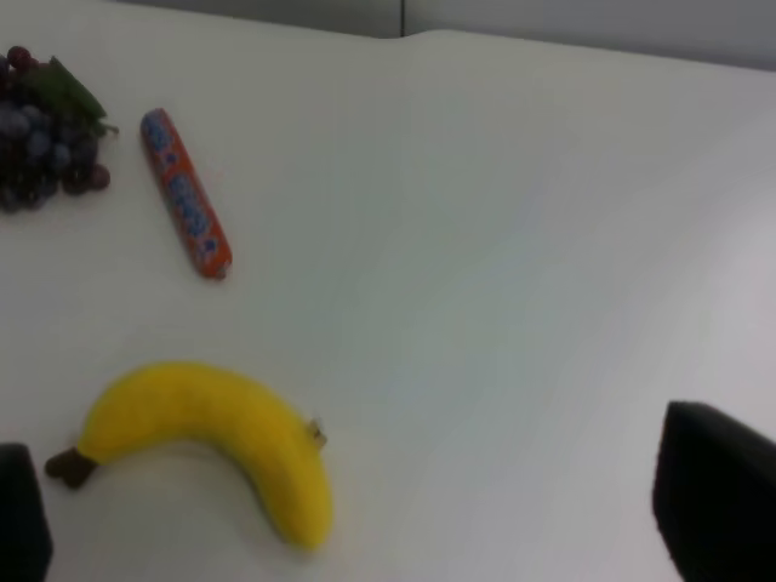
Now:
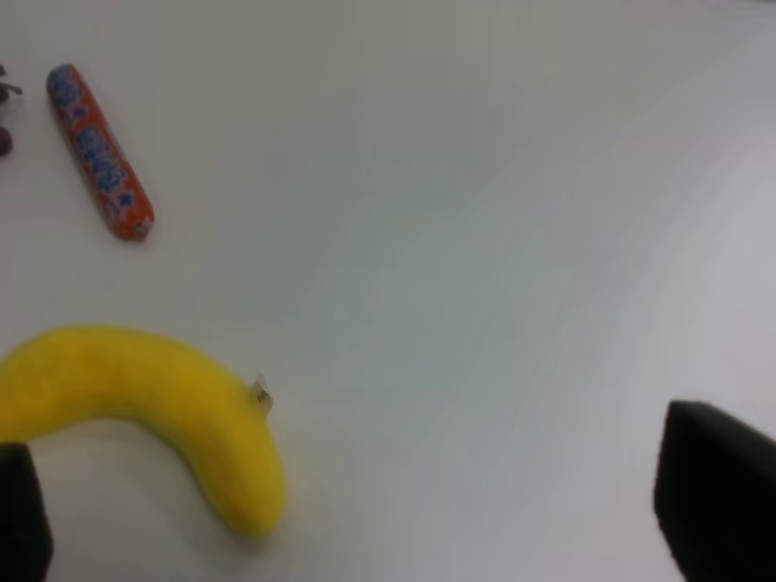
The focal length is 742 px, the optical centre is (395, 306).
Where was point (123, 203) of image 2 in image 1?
[208, 248]
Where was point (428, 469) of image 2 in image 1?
[453, 505]
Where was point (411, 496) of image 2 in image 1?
[437, 527]
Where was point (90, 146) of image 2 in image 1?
[180, 192]
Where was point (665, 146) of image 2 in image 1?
[687, 218]
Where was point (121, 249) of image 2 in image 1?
[203, 287]
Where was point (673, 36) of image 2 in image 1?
[707, 108]
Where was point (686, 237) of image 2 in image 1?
[697, 309]
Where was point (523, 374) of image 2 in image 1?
[540, 426]
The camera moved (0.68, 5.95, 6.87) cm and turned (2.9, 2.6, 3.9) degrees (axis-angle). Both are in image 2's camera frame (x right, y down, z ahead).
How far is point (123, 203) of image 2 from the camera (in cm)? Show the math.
Match in image 1: (208, 248)
Lens distortion: small
Without the rotation = (208, 248) rotated by (-2.9, -2.6, -3.9) degrees = (170, 299)
Shift in y = 299 - 203 = 96 px
Pixels from centre = 299 - 306 = -7 px
Depth = (focal length * move down - pixels from centre * move ahead) / shift = (742 * 5.95 - (-7) * 6.87) / 96 = (4414.9 - (-48.09)) / 96 = 4462.99 / 96 = 46.5 cm
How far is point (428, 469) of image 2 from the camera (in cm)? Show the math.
Match in image 1: (453, 505)
Lens distortion: small
Without the rotation = (453, 505) rotated by (-2.9, -2.6, -3.9) degrees = (435, 542)
Shift in y = 542 - 469 = 73 px
Pixels from centre = 542 - 306 = 236 px
Depth = (focal length * move down - pixels from centre * move ahead) / shift = (742 * 5.95 - 236 * 6.87) / 73 = (4414.9 - 1621.32) / 73 = 2793.58 / 73 = 38.3 cm
